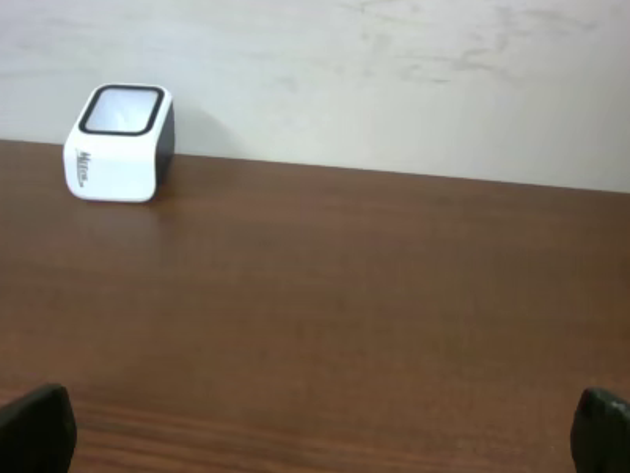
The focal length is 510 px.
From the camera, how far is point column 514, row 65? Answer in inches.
Around 21.9 inches.
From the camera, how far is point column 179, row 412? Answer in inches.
Around 12.0 inches.
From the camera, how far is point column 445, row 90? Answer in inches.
Around 22.8 inches.
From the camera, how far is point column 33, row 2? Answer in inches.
Around 22.3 inches.
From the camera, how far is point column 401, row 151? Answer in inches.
Around 24.5 inches.
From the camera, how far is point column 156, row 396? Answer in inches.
Around 12.3 inches.
